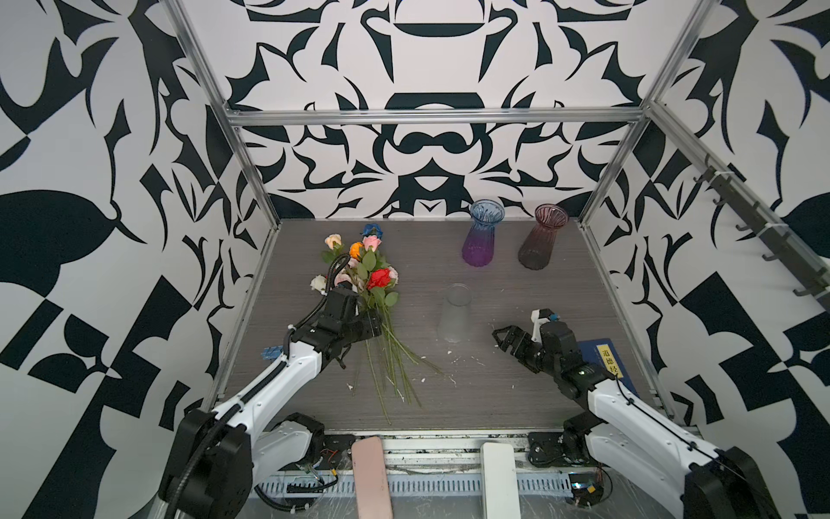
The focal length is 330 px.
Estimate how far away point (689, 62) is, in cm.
81.6
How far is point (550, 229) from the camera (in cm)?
96.6
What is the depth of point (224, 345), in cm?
96.9
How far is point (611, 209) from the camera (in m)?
1.134
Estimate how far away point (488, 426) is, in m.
0.795
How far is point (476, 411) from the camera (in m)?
0.816
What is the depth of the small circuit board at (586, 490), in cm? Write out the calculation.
Opposite edges: (570, 490), (603, 490)
True size ≈ 6.8 cm
Size in the image = 603 - 570 = 33 px
Distance from the camera = focal length · true size / size in the image = 330 · 6.8 / 33 = 68.0 cm
